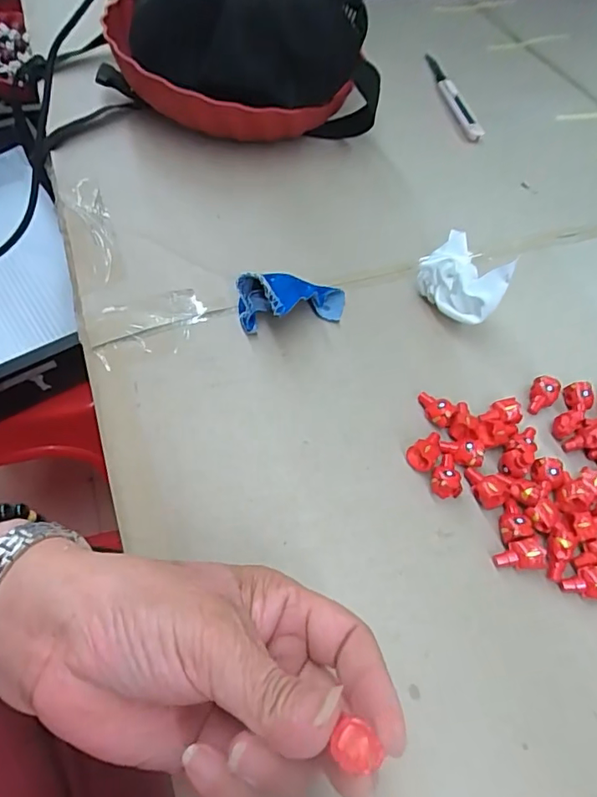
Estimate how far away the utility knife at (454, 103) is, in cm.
56.5
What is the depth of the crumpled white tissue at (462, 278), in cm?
36.2
